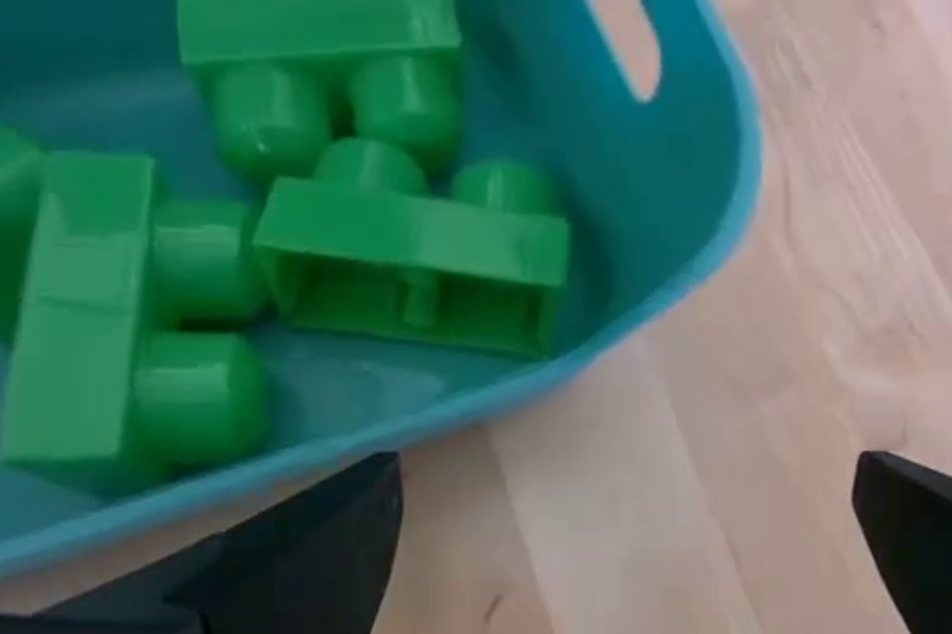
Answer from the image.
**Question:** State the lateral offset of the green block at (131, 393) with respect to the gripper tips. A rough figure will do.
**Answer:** Left 9 centimeters.

